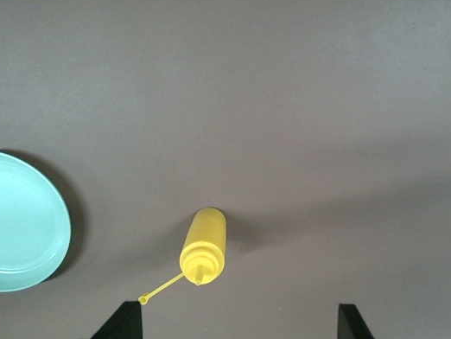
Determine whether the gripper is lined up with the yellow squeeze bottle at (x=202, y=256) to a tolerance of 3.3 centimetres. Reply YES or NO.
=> NO
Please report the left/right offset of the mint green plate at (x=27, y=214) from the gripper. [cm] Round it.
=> 32 left
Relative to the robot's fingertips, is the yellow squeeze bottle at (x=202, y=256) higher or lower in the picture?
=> higher
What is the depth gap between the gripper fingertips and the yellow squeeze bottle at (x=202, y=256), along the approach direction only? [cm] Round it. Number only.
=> 18
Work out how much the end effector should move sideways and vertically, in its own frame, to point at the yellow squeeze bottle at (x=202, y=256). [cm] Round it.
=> 5 left, 3 down
